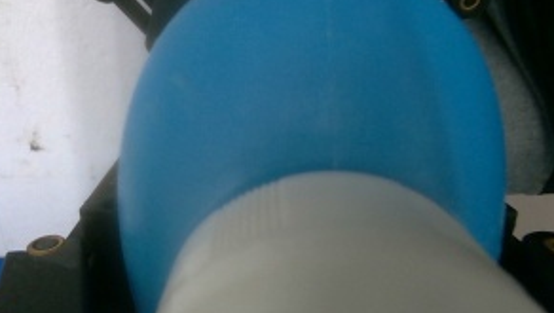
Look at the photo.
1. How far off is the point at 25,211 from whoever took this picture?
roughly 27.5 cm
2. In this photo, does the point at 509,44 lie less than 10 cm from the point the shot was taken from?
no
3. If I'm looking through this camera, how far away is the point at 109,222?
roughly 9.3 cm
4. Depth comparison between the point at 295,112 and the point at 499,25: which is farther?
the point at 499,25
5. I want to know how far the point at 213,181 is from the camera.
roughly 8.0 cm
